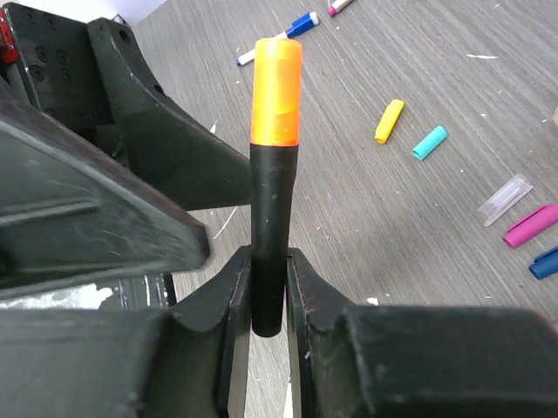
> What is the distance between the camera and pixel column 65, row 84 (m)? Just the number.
0.151
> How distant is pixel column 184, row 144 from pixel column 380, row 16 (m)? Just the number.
0.316
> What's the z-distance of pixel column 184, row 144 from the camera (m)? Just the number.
0.166
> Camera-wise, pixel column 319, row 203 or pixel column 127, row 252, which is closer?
pixel column 127, row 252
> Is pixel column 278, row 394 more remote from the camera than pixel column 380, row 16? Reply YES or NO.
NO
